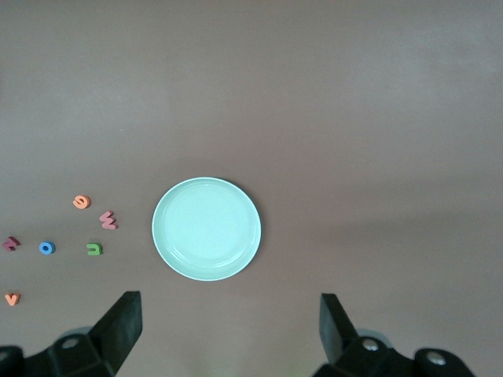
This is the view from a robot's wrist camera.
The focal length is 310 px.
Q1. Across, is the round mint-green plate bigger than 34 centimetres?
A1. No

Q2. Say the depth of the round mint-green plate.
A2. 57.6 centimetres

